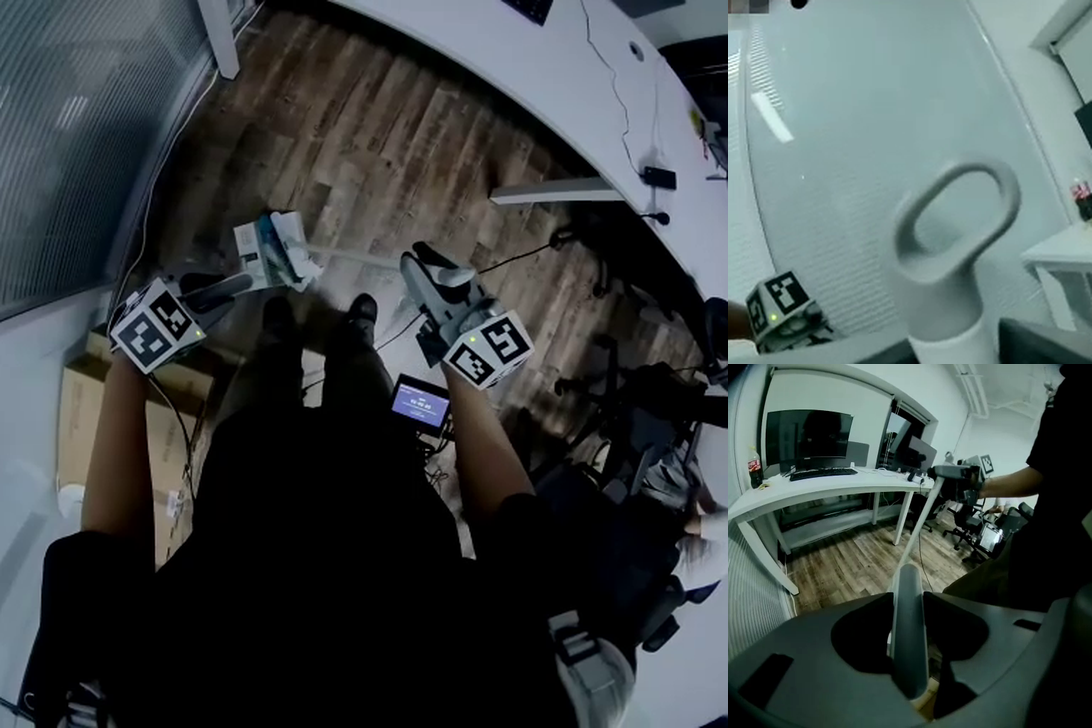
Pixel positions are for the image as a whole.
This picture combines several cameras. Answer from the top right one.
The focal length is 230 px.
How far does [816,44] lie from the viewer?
0.940m

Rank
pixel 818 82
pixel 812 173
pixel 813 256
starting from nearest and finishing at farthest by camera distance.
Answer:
pixel 813 256 → pixel 812 173 → pixel 818 82

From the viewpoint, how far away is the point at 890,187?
807 mm

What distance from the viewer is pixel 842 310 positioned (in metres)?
0.676

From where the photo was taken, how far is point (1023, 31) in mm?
1124

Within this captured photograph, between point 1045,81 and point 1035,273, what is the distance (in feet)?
3.305

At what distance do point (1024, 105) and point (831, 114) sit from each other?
0.829m

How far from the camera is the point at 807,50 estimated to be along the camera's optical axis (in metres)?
0.925

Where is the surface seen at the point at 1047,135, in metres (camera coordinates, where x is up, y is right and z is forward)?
(0.239, 0.629, 0.948)

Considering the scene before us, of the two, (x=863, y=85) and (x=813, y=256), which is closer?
(x=813, y=256)

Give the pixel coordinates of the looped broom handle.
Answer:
(958, 277)

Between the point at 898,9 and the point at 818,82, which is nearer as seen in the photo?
the point at 818,82

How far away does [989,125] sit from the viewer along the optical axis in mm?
942

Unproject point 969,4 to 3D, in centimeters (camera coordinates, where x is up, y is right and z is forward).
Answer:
(104.2, 27.1, 115.4)

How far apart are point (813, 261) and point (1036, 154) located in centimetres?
97.9

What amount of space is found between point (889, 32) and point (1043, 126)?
84.3 cm

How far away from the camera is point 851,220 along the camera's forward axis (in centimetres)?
76.0

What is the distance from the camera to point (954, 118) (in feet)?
3.032
